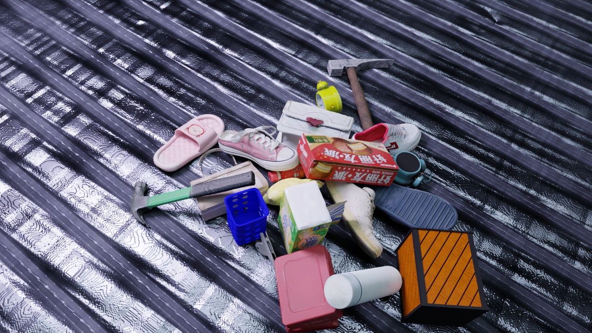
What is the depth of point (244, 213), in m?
0.963
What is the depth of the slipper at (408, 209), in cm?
108.3
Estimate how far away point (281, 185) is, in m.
1.008
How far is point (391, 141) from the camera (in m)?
1.139
